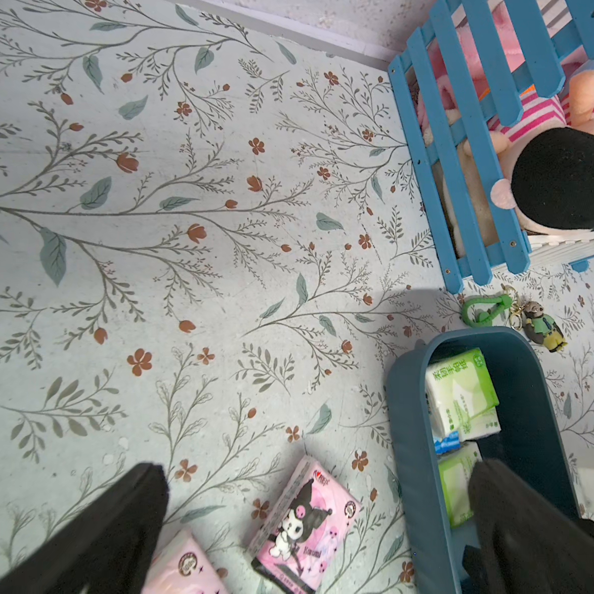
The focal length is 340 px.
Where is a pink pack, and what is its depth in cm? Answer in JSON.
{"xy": [301, 534], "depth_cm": 24.0}
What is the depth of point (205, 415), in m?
0.260
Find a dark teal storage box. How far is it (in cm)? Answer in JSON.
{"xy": [527, 447], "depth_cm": 36.0}
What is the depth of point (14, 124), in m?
0.252
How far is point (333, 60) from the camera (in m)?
0.426
